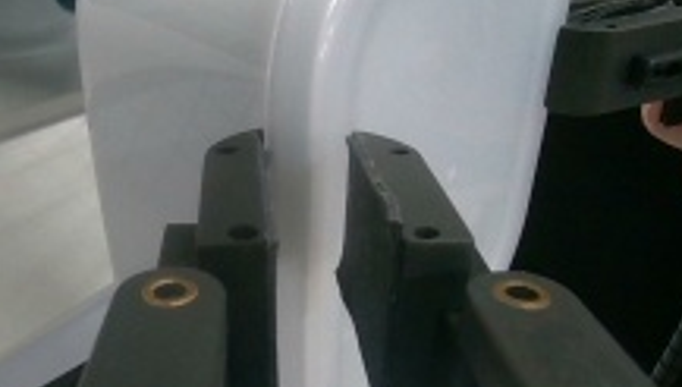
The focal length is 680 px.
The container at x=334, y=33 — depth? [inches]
It's 4.3 inches away.
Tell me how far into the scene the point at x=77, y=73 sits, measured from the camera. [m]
About 0.227 metres.
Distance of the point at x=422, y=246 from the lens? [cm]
Maybe 8.2 centimetres.
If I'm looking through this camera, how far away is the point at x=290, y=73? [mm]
Roughly 112 millimetres from the viewpoint.
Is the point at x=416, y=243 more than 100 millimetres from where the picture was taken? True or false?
False
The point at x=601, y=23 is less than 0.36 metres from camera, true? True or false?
True
